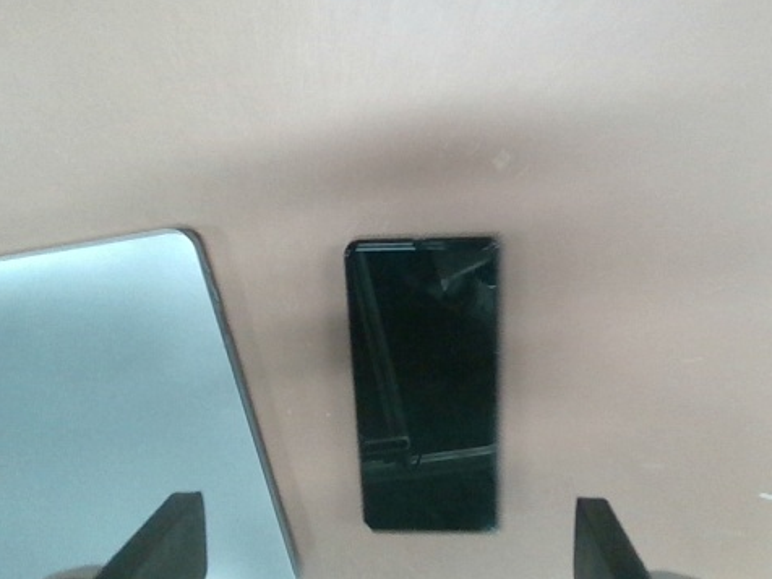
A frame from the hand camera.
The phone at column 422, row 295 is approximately 70 millimeters in width.
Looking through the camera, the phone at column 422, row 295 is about 294 millimeters away.
